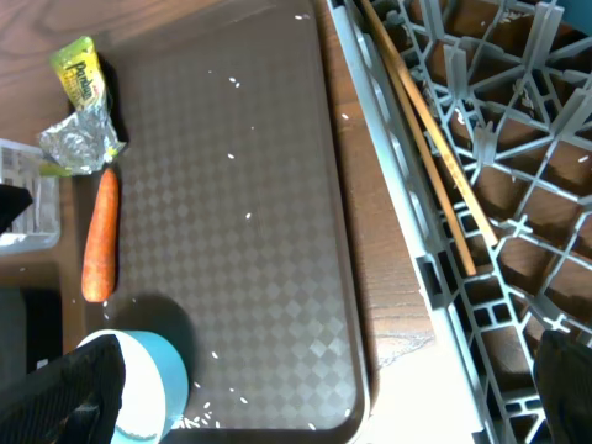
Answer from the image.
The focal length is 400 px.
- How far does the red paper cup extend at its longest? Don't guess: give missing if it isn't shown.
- missing
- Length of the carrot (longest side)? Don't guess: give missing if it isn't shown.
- 13.6 centimetres
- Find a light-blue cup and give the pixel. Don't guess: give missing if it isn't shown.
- (x=144, y=382)
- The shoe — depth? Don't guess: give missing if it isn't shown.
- missing
